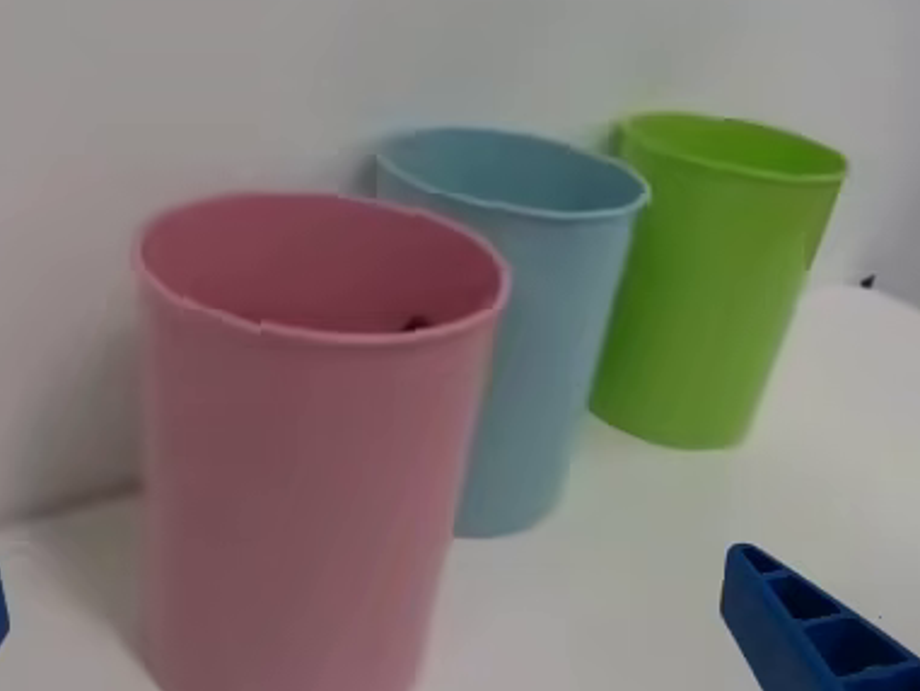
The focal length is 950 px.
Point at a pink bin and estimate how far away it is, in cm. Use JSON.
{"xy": [290, 479], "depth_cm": 38.0}
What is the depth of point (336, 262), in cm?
50.1
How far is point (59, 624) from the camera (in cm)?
50.1
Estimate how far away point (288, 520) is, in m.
0.390
